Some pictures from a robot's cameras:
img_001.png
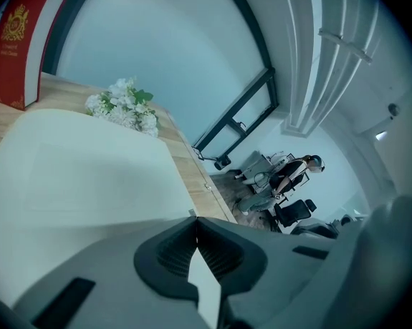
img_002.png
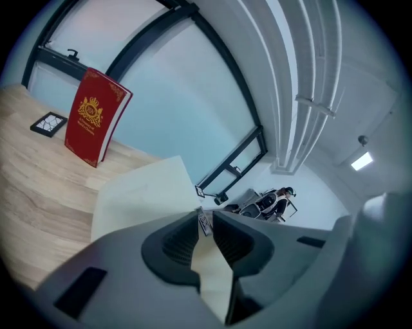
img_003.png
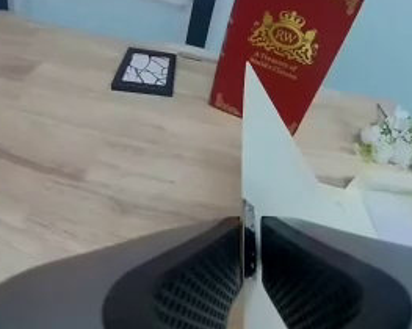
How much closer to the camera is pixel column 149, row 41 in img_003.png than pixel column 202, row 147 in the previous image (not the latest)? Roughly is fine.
2 feet
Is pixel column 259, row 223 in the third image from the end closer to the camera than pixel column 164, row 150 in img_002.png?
No
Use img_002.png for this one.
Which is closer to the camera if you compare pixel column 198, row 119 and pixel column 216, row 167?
Pixel column 198, row 119
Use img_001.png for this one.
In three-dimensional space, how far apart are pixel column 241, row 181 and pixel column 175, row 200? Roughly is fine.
About 10 feet
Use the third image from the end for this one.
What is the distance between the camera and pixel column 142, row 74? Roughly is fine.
About 2 feet
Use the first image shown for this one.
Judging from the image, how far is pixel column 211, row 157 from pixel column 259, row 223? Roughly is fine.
About 6 feet
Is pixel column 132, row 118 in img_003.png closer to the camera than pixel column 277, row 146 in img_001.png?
Yes
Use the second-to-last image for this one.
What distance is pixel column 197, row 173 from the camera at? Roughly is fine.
About 5 feet
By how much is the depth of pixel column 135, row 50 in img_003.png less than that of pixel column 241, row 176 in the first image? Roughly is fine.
8 feet
